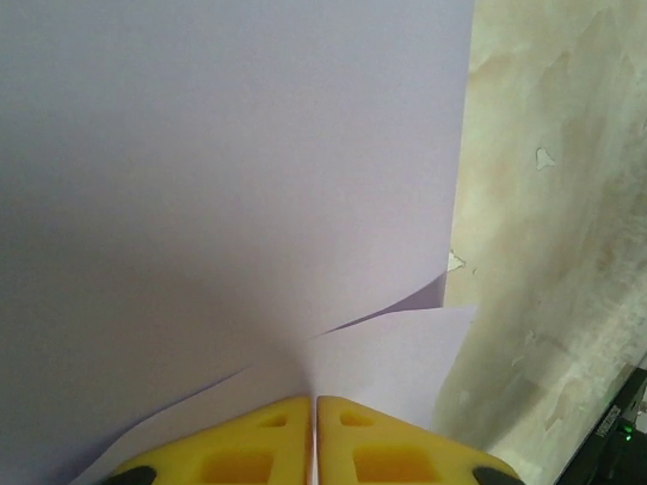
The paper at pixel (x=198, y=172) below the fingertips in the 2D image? No.
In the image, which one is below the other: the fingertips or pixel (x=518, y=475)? Pixel (x=518, y=475) appears below the fingertips in the image.
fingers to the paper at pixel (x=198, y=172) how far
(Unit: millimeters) About 56mm straight-line.
